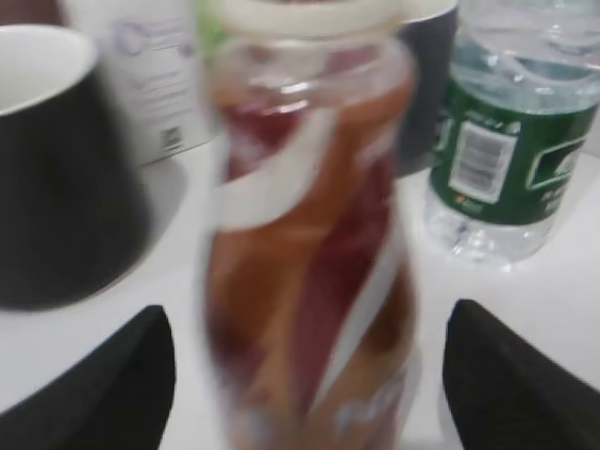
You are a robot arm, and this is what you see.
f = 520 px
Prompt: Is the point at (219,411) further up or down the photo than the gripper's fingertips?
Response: Down

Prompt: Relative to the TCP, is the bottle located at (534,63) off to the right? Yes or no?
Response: Yes

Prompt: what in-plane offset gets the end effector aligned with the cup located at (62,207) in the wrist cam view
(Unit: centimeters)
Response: left by 9.1, up by 0.2

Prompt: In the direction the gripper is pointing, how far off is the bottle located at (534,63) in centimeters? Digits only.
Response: 8.3

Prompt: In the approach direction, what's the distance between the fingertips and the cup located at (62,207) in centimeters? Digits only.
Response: 8.4

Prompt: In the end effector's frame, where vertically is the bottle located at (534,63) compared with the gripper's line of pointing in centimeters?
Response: up by 5.3

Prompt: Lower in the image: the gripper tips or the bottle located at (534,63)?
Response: The gripper tips

